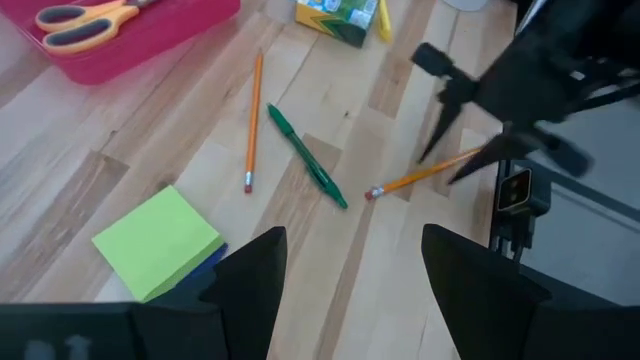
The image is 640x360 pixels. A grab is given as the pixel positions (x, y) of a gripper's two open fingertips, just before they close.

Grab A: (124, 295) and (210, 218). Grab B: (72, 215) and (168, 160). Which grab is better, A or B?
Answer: A

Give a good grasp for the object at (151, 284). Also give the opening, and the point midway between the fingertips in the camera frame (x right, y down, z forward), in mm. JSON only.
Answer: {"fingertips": [[111, 279], [206, 213]], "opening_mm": 90, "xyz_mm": [-140, 52, 280]}

